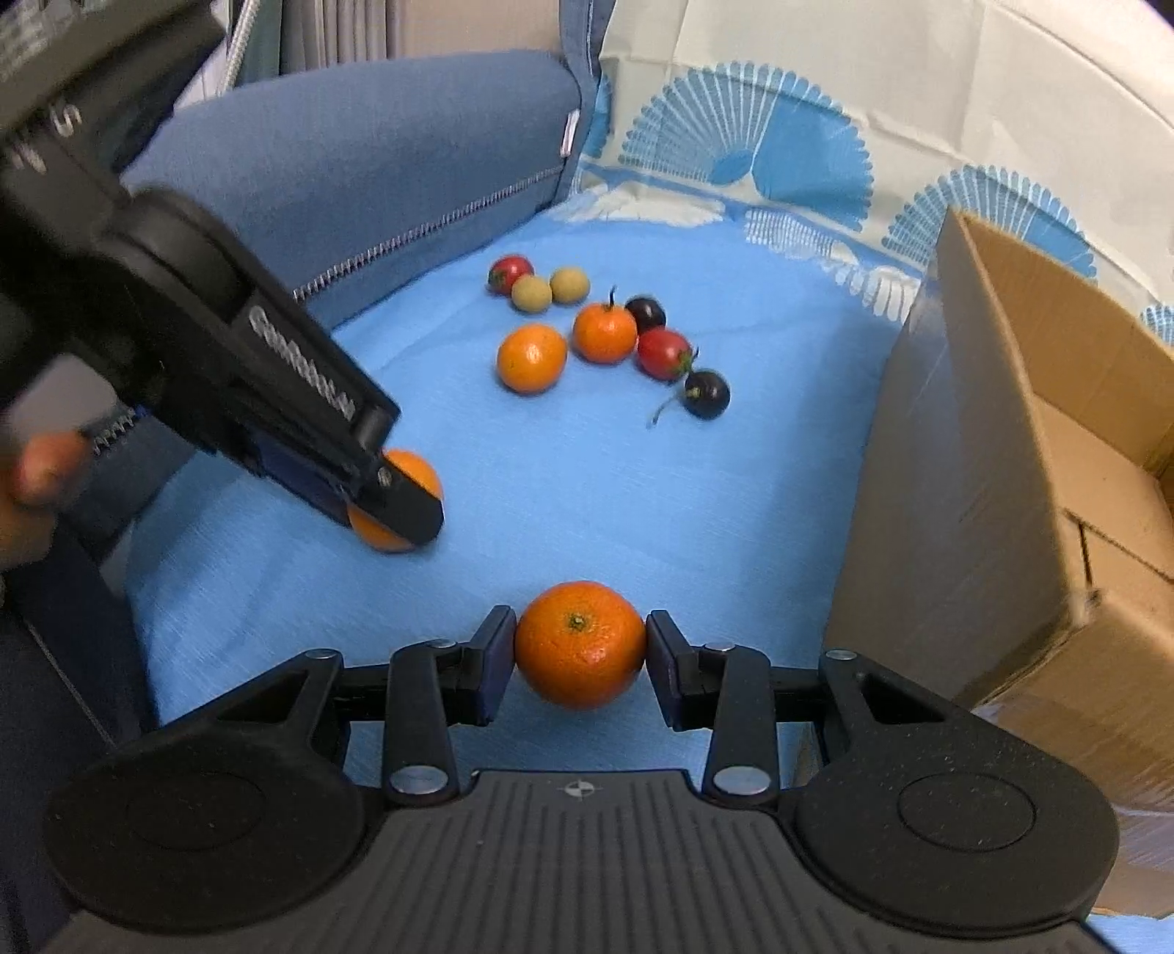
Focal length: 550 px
Operator: If the image were flipped top to bottom before planning, on which side, left or right, would the cardboard box seen at <1009, 571> appear?
Robot: Right.
Operator: Compared with the orange fruit seen at <580, 637>, does the red fruit seen at <507, 269> need the focus ring turned more toward minimum focus?
Robot: No.
Operator: In a depth map where nearer surfaces are rendered brighter, which of the red fruit seen at <507, 269> or the orange fruit seen at <580, 637> would appear brighter?
Robot: The orange fruit.
Operator: Should a centred tool travel towards or away from the right side of the frame to grab the cardboard box seen at <1009, 571>?
Robot: Towards.
